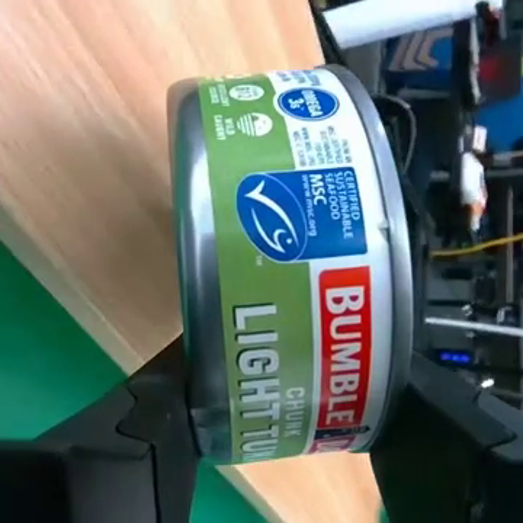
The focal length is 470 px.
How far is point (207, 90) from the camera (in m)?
0.08
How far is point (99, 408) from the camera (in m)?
0.07
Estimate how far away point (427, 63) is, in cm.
315.5
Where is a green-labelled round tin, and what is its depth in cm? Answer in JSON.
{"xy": [286, 269], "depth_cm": 7.1}
